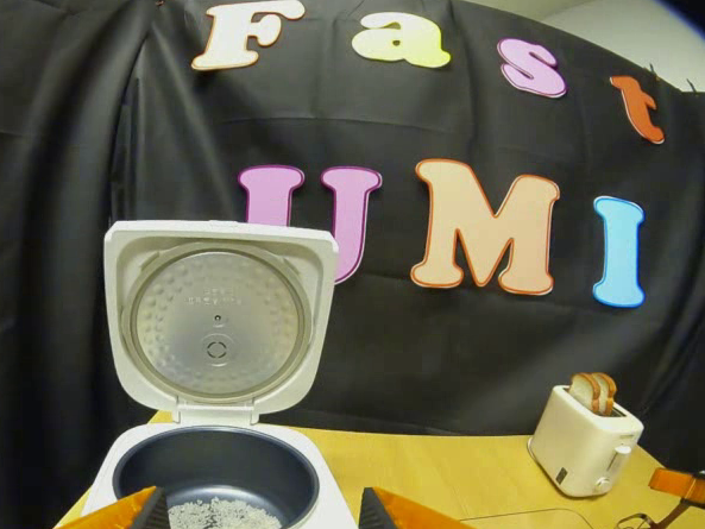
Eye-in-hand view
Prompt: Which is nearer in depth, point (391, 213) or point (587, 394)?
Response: Point (587, 394)

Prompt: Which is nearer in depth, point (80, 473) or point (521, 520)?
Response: Point (521, 520)

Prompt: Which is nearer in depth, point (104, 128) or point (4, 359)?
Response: Point (4, 359)

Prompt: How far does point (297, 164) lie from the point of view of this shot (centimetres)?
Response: 76.0 centimeters

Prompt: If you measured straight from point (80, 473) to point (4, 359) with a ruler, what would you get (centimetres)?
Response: 37.7 centimeters

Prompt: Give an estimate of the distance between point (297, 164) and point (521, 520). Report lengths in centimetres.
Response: 82.2 centimeters

